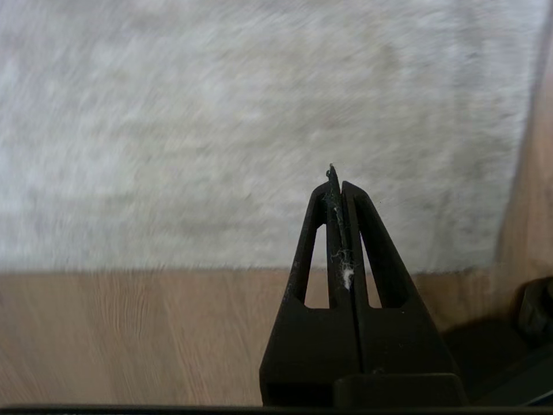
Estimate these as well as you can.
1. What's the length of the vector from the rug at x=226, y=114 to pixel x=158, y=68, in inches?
~3.6 inches.
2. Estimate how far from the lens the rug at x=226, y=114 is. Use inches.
~17.8 inches.
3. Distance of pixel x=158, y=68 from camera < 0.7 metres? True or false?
True.
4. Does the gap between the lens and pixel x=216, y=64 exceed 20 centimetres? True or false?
True.
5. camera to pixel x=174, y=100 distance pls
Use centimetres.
~45.3 centimetres.
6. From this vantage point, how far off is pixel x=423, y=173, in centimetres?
~45.3 centimetres.
